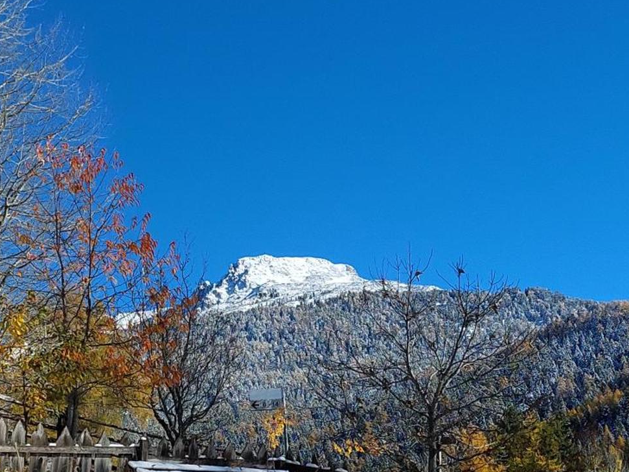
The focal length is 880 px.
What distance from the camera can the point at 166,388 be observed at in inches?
1057

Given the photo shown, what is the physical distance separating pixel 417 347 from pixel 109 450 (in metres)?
8.80

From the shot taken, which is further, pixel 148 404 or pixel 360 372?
pixel 148 404

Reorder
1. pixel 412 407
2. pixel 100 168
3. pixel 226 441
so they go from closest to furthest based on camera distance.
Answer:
pixel 412 407 → pixel 100 168 → pixel 226 441

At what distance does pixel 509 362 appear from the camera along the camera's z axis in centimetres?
2058

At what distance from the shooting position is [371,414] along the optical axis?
2364 centimetres

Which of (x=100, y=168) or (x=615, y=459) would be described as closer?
(x=100, y=168)

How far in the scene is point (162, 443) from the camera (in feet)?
54.6

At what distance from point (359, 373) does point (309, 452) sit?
868cm

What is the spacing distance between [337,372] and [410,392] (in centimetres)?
188

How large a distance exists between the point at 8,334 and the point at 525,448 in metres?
21.0

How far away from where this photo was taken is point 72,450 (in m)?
14.1

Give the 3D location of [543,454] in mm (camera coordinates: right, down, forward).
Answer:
(9551, 9207, 37899)

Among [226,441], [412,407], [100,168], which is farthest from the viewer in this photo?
[226,441]

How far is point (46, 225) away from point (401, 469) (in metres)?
11.5

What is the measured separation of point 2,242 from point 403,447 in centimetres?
1551

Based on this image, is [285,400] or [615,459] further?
[615,459]

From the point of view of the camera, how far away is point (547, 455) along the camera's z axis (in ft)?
125

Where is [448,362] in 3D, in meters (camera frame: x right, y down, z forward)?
(2.88, 2.75, 19.48)

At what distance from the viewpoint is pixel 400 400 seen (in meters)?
19.1

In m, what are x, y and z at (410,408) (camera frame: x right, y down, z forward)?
(2.10, 3.83, 19.70)

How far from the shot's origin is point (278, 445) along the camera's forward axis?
23.7 meters

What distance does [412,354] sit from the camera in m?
21.4
